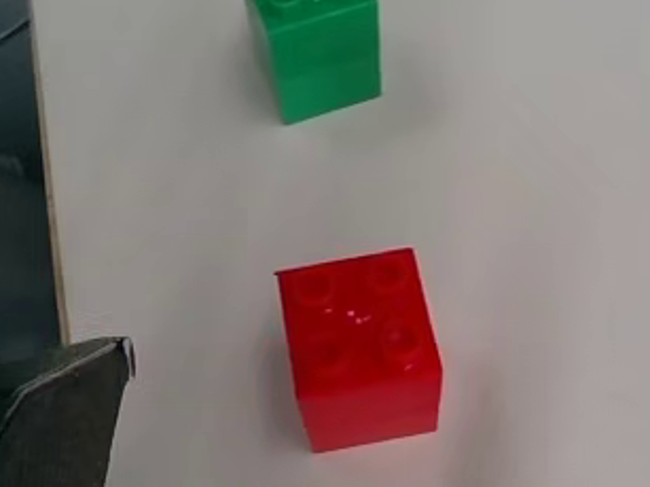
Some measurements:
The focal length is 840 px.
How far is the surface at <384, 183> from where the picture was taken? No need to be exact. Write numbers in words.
twenty-four centimetres
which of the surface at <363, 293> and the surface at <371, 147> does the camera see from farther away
the surface at <371, 147>
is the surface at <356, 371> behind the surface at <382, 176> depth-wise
no
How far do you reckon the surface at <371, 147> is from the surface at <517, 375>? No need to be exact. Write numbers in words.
eight centimetres
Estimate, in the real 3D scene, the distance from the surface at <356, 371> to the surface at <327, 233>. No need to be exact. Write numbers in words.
seven centimetres
